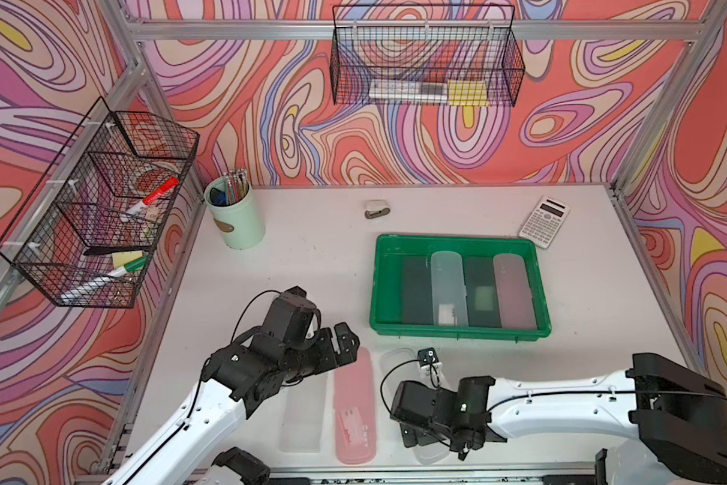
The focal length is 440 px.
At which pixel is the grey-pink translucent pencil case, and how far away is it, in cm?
(518, 311), 96.6 cm
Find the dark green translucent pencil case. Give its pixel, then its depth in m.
(479, 270), 1.026 m
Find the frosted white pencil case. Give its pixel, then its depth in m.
(448, 287), 1.015 m
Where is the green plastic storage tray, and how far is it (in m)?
(439, 286), 1.022 m
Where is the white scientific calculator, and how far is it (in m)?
(541, 228), 1.120 m
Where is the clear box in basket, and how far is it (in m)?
(438, 92), 0.841 m
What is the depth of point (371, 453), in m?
0.795
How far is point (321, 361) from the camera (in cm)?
70.4
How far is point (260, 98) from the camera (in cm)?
106.3
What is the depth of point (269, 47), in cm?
96.4
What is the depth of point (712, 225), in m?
0.910
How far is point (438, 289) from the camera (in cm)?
101.9
